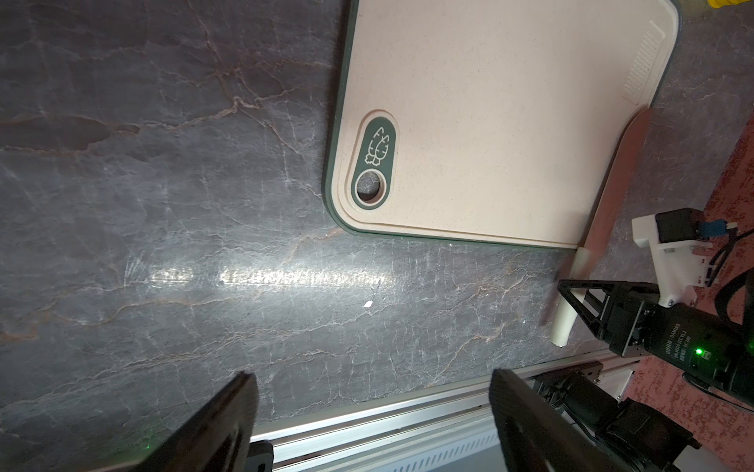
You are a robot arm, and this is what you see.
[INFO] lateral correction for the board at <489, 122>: right
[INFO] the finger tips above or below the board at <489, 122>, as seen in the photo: below
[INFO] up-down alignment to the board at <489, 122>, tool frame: up: 6 centimetres
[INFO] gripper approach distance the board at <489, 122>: 19 centimetres
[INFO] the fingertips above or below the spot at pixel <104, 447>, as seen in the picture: above
